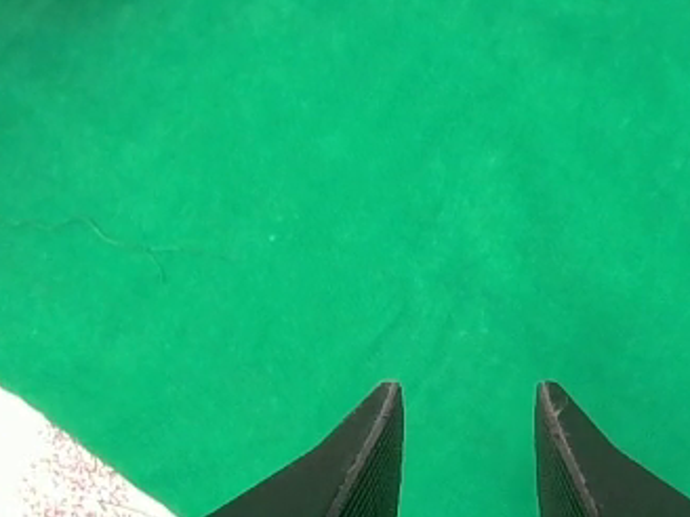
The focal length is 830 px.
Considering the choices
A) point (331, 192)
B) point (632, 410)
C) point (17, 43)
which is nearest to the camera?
point (632, 410)

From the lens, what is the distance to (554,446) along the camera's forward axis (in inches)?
4.26

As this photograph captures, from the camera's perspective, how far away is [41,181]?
1.064 ft

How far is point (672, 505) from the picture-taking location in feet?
0.28

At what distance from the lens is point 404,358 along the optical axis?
0.25m

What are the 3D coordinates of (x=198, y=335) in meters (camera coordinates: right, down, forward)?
(-0.047, 0.026, 0.282)

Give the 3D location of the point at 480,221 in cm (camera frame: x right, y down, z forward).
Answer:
(4.1, -1.1, 24.4)

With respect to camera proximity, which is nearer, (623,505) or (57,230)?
(623,505)

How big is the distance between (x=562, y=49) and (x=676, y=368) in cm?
10.0

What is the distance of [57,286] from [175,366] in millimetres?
60

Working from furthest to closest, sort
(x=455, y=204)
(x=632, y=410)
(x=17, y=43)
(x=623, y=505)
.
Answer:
(x=17, y=43), (x=455, y=204), (x=632, y=410), (x=623, y=505)

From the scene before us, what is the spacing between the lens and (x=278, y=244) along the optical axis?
0.27 m

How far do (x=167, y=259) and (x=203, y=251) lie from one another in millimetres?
14

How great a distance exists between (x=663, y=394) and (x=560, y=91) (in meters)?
0.09

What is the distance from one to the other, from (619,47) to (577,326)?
0.08 meters

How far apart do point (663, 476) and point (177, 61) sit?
0.700 ft

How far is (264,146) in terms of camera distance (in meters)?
0.28

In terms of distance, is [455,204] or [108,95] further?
[108,95]

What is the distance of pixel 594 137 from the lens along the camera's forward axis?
0.23 metres

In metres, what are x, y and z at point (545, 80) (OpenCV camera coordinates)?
(0.060, -0.053, 0.242)

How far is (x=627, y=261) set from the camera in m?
0.22

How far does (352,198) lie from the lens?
265mm

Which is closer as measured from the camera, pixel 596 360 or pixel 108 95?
pixel 596 360
